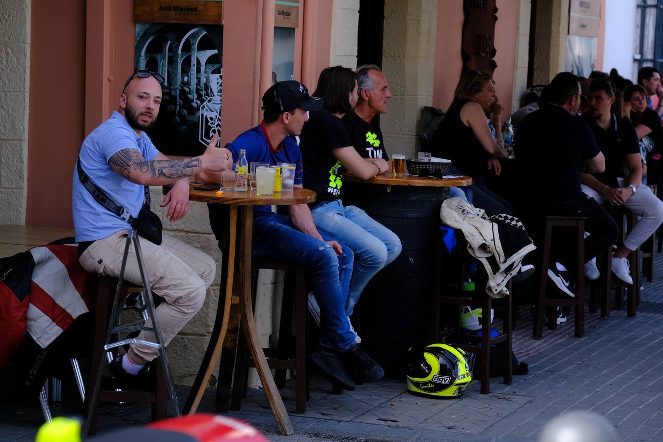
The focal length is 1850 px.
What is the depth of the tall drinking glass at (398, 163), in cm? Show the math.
Edge pixels: (398, 154), (398, 174)
True span ≈ 12.1 cm
Apparent span = 174 - 154 = 20 px
Depth = focal length · true span / apparent span = 1850 · 12.1 / 20 = 1119.2 cm
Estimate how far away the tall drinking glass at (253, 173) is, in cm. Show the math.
Edge pixels: (254, 161), (254, 189)
True span ≈ 12.9 cm
Apparent span = 189 - 161 = 28 px
Depth = focal length · true span / apparent span = 1850 · 12.9 / 28 = 852.3 cm
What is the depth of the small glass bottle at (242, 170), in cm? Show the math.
Edge pixels: (243, 149), (240, 192)
True span ≈ 19.3 cm
Apparent span = √((243 - 240)² + (192 - 149)²) = 43 px
Depth = focal length · true span / apparent span = 1850 · 19.3 / 43 = 830.3 cm
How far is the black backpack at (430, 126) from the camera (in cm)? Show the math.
Edge pixels: (433, 106), (423, 151)
True span ≈ 38.0 cm
Apparent span = √((433 - 423)² + (151 - 106)²) = 46 px
Depth = focal length · true span / apparent span = 1850 · 38.0 / 46 = 1528.3 cm
